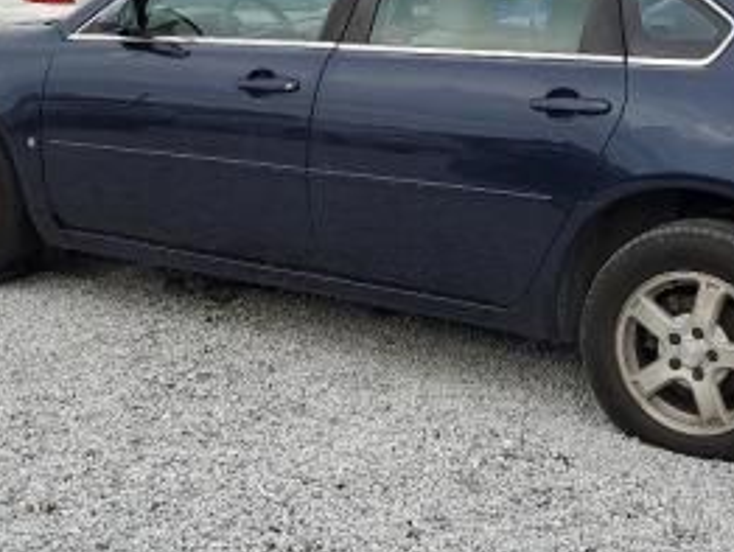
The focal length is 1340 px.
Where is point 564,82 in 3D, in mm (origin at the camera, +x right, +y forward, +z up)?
(559, 3738, 548)

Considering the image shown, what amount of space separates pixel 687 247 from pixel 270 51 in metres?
1.61

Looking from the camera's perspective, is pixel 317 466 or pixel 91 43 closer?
pixel 317 466

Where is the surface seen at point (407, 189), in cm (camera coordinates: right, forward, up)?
(12, 404, 26)

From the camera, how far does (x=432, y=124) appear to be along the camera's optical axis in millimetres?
3956

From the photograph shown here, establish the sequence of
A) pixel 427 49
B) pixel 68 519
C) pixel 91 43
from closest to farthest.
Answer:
pixel 68 519, pixel 427 49, pixel 91 43

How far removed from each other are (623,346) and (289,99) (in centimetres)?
135

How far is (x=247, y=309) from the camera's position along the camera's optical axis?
5107 mm

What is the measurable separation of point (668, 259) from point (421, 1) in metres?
1.20

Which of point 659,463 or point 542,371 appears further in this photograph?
point 542,371

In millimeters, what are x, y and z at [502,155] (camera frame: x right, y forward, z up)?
(390, 3819, 346)

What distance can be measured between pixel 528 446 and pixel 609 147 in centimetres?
88

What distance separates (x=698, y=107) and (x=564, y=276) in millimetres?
641

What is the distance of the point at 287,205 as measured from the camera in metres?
4.35

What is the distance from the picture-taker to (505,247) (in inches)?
153

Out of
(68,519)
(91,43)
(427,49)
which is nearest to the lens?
(68,519)

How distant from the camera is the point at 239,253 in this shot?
14.9ft

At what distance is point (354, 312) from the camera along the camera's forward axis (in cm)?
506

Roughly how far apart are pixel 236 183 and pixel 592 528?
69.6 inches

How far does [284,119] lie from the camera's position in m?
4.30

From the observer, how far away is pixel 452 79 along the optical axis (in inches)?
156

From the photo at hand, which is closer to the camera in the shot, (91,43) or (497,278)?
(497,278)

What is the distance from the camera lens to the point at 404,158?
4.03 meters
